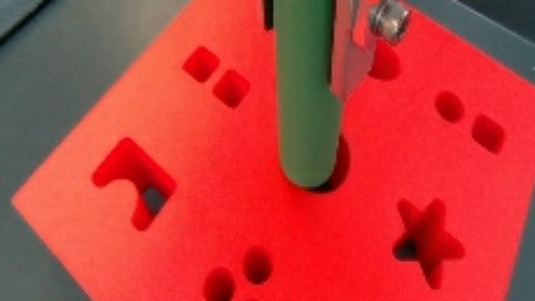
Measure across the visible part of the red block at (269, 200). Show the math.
True size ≈ 23.9 cm
Opposite edges: (72, 133), (507, 282)
Apparent size = √((507 − 72)² + (282 − 133)²) = 460 px
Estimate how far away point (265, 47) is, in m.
0.236
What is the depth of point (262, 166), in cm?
20.1
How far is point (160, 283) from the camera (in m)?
0.173
